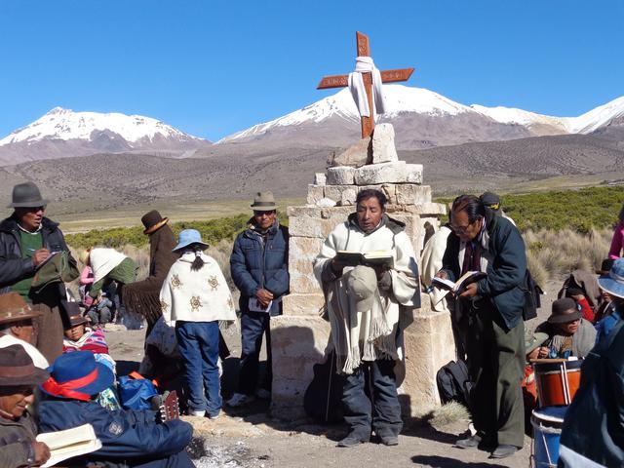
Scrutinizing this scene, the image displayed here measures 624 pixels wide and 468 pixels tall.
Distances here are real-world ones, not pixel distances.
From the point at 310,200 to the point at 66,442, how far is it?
4038 mm

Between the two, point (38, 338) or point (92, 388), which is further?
point (38, 338)

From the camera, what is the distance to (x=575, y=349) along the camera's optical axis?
6.05 meters

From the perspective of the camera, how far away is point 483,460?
17.8 feet

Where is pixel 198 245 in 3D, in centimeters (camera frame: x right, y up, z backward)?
(-102, -10, -686)

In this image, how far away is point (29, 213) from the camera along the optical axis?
5969 mm

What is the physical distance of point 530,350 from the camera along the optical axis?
625 cm

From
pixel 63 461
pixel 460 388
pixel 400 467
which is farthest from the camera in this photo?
pixel 460 388

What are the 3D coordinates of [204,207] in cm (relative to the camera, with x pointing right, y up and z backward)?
(-917, 228, -6488)

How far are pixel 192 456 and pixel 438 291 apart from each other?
7.51 ft

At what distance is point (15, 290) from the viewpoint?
5.84 m

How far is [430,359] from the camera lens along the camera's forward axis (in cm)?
649

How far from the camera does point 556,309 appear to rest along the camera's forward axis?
617cm

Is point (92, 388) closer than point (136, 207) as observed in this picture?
Yes

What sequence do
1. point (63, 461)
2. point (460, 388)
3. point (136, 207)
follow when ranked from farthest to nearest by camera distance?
point (136, 207) → point (460, 388) → point (63, 461)

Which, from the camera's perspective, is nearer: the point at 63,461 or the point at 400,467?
the point at 63,461

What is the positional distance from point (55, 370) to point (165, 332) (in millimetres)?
3571

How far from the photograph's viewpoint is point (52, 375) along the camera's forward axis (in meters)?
3.94

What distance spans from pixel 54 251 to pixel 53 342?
729mm

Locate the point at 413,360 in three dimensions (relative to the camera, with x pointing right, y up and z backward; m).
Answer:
(0.88, -1.09, -6.56)

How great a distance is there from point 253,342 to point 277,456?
1.70m

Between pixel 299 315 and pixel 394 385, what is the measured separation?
57.8 inches

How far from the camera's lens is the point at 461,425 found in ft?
20.7
